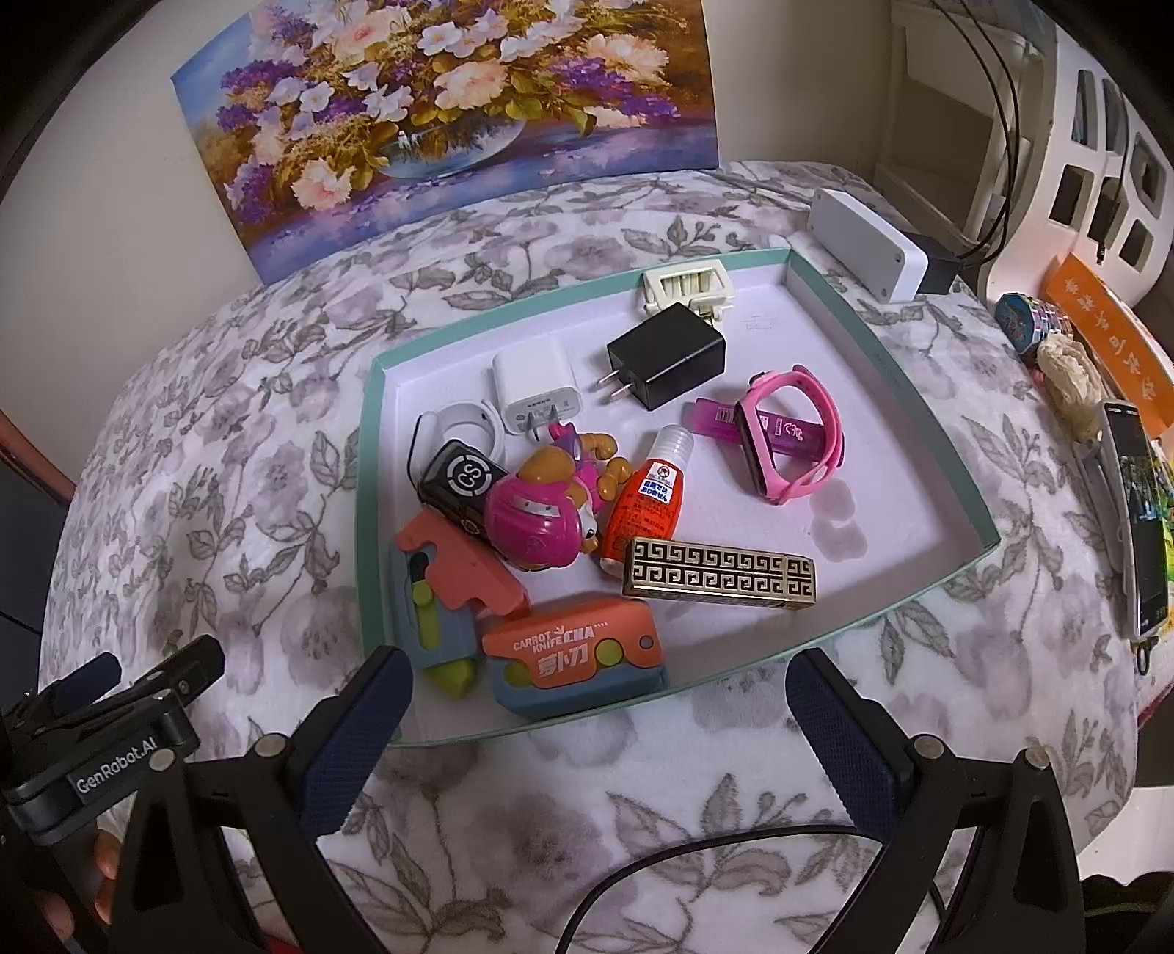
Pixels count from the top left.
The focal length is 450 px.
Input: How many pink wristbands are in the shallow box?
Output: Just one
Input: Find which of the salmon-coloured toy seen at x=456, y=566 and the gold patterned lighter seen at x=720, y=580 lies farther from the camera.
Output: the salmon-coloured toy
Input: What is the distance between the camera and the red bottle seen at x=650, y=503?
Output: ~187 millimeters
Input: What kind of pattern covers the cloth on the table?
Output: The cloth has a pattern of grey flowers and leaves on white.
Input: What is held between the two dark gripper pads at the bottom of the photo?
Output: Nothing is held; the gripper is open and empty.
